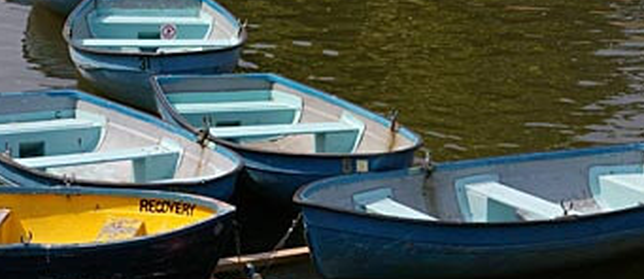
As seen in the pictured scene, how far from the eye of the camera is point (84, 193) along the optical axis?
54.6ft

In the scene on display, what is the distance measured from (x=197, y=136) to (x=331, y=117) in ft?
8.49

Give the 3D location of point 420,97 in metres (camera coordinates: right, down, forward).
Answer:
(1.53, -0.66, 24.67)

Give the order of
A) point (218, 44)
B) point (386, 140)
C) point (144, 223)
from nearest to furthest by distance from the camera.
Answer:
1. point (144, 223)
2. point (386, 140)
3. point (218, 44)

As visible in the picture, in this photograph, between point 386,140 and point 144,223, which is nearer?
point 144,223

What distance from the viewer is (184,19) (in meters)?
26.5

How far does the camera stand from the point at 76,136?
19810mm

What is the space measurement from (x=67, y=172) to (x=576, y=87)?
10.2 metres

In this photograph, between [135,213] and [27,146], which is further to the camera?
[27,146]

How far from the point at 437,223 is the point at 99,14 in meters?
11.7

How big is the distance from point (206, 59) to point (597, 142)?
226 inches

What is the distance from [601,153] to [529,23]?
11.1m

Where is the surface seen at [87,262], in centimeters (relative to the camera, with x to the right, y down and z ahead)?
(-228, 121, 1530)

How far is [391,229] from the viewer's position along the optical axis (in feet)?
52.8

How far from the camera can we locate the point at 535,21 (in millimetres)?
30131

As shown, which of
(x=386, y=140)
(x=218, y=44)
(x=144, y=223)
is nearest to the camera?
(x=144, y=223)

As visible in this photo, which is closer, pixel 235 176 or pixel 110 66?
pixel 235 176

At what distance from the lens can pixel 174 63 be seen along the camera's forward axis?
22569 millimetres

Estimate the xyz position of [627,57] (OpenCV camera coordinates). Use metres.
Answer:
(5.31, -1.43, 27.69)

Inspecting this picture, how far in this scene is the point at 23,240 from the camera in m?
16.2

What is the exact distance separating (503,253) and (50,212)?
480 cm

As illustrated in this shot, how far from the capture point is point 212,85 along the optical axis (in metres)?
21.4

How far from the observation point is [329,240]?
1630cm
